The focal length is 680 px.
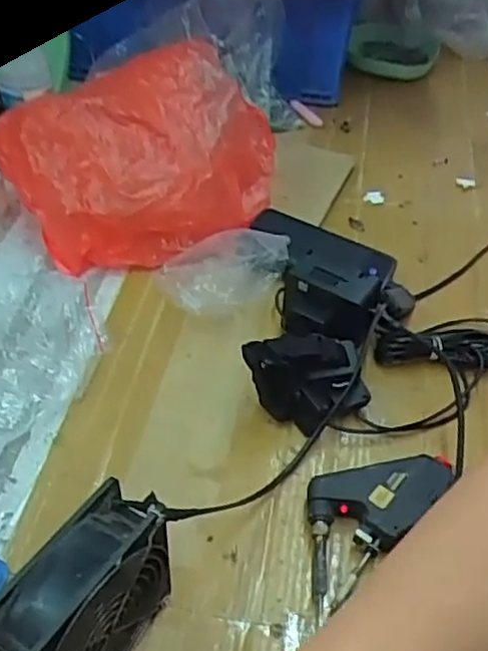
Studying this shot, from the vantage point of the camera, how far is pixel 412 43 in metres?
1.184

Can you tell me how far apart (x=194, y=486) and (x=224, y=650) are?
133 mm

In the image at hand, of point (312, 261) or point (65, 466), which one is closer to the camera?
point (65, 466)

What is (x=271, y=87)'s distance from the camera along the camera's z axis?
3.245 ft

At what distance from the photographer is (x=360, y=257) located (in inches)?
28.49

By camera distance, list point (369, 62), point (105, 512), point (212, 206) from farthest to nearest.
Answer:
1. point (369, 62)
2. point (212, 206)
3. point (105, 512)

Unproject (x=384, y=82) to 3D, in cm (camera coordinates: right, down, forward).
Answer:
(21.6, -37.0, 107.5)

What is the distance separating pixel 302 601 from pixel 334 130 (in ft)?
2.338

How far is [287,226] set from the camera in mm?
754

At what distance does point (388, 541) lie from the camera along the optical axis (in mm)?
480

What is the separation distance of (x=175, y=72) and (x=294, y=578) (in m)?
0.529

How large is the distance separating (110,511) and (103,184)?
396 mm

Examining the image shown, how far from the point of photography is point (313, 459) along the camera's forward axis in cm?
55.1

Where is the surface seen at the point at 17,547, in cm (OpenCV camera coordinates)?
(-16.5, 16.1, 48.6)

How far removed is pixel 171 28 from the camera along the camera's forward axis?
887 millimetres

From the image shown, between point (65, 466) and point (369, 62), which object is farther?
point (369, 62)

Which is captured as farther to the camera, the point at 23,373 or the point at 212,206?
the point at 212,206

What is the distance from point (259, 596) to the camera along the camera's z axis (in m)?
0.466

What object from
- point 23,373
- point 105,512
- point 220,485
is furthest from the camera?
point 23,373

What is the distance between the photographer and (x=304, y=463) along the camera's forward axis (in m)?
0.548

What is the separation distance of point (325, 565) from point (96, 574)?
18.6cm

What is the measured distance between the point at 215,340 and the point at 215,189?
18.1 centimetres

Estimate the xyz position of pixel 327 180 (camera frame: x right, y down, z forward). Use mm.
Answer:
(110, -189, 910)
